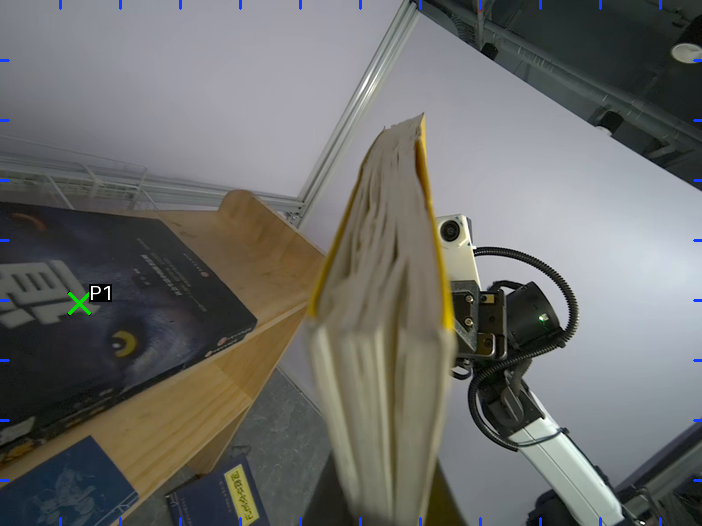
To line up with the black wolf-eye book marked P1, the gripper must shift left.
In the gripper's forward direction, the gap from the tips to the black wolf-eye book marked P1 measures 9.6 centimeters.
